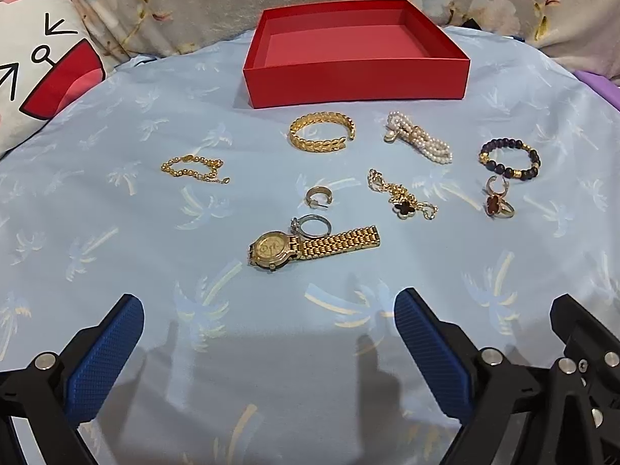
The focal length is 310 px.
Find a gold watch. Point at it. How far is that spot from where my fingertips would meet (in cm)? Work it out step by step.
Where the fingertips would meet: pixel (266, 283), depth: about 13.1 cm
Gold watch: pixel (273, 249), depth: about 17.0 cm
Forward = object depth - fingertip depth = 17.0 - 13.1 = 3.9 cm
Right of the fingertips: about 0.4 cm
Down from the fingertips: about -0.9 cm
Distance = sqrt(forward^2 + right^2 + down^2) = sqrt(3.9^2 + 0.4^2 + (-0.9)^2) = 4.0 cm
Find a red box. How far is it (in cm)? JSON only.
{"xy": [360, 48], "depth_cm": 39.0}
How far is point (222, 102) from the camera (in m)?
0.35
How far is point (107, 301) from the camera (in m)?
0.17
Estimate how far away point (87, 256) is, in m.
0.20
